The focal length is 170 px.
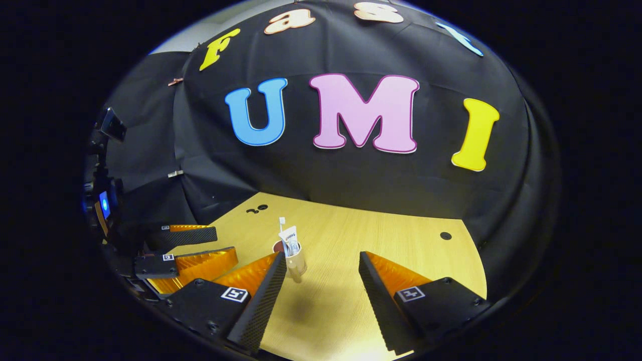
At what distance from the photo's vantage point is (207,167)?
2.547 ft

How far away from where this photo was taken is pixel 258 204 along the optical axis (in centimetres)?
79.5

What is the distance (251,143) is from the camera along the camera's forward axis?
26.09 inches

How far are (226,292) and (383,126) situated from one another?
564 millimetres

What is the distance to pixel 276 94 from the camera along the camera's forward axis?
508mm

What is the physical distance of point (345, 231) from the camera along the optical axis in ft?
1.860

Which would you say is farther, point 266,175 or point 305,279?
point 266,175

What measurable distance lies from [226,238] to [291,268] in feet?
1.131

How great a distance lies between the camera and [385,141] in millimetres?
495

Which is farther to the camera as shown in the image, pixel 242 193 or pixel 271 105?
pixel 242 193

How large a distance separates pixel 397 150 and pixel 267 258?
0.525 m

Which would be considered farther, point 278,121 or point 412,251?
point 278,121

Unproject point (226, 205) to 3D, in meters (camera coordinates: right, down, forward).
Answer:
(-0.602, 0.147, 0.892)

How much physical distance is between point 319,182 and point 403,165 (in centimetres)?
34.8

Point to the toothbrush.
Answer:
(282, 223)

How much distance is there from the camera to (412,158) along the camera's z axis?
0.491m

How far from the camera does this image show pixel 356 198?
66.7cm

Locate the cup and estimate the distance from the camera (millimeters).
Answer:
(297, 264), 365 millimeters

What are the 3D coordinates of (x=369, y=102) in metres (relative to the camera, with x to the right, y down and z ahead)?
(0.154, -0.305, 0.441)
